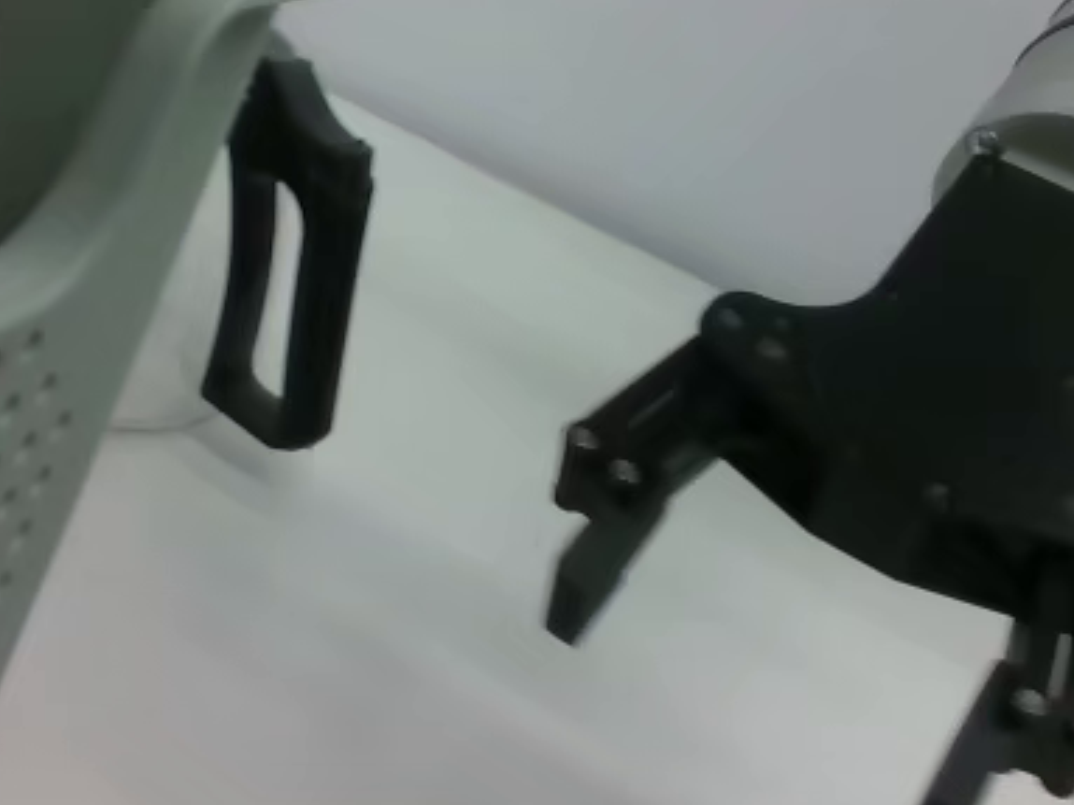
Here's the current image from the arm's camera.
Give an estimate of the overall length of the black handle.
About 4.2 inches.
